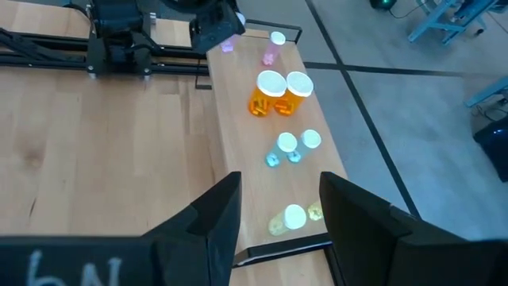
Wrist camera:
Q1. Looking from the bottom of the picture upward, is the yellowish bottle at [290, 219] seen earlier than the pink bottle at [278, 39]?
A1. yes

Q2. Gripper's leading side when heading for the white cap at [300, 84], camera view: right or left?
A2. right

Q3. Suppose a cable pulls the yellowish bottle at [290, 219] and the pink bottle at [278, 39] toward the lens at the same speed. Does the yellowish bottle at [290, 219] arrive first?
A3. yes

